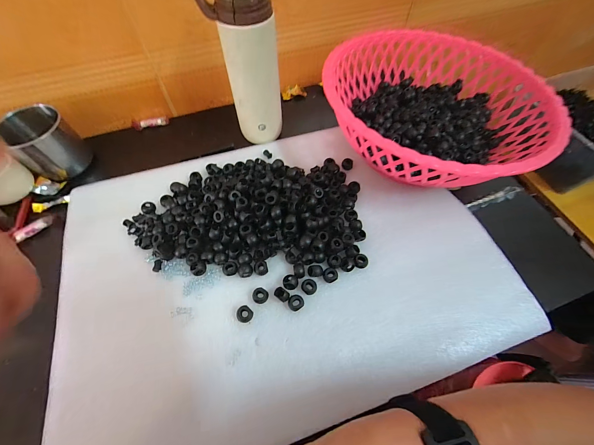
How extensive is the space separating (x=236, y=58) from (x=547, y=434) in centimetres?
44.7

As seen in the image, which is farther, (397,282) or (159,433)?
(397,282)

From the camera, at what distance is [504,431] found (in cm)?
17.7

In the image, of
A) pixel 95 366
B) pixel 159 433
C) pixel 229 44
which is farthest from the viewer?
pixel 229 44

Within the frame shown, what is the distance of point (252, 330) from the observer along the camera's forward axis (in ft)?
0.949

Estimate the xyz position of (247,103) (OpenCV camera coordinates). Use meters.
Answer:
(-0.070, -0.168, 0.375)

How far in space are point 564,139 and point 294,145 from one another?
0.340m

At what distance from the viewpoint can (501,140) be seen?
390mm

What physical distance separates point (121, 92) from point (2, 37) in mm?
129

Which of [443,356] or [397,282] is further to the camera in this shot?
[397,282]

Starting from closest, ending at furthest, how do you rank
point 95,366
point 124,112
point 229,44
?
point 95,366, point 229,44, point 124,112

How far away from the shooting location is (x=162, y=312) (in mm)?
294

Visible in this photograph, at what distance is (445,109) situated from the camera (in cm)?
41.3

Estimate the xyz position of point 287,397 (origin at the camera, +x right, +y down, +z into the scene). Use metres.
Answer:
(-0.009, 0.170, 0.258)

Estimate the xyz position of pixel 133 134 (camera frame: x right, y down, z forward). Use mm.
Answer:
(-281, -151, 455)

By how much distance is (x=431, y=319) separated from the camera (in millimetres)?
299

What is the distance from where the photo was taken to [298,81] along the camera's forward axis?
50.9 cm

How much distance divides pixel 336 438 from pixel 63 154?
19.15 inches

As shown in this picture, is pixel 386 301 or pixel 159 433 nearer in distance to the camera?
pixel 159 433

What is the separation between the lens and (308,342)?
284 millimetres

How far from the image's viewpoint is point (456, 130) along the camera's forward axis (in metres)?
0.375

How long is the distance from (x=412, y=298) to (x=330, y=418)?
0.501 feet

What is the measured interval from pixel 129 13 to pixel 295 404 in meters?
0.508
